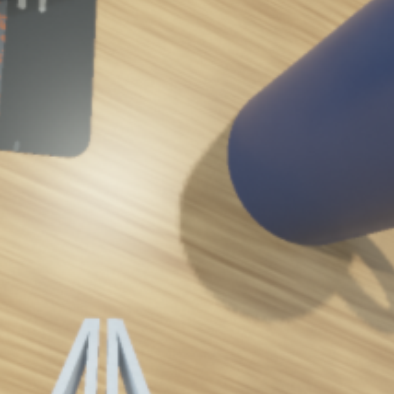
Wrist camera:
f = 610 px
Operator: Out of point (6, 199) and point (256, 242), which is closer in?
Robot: point (6, 199)
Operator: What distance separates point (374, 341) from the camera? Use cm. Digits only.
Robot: 27.4
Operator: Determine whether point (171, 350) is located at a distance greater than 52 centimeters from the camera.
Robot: No
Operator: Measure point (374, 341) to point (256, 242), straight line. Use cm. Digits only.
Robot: 6.8
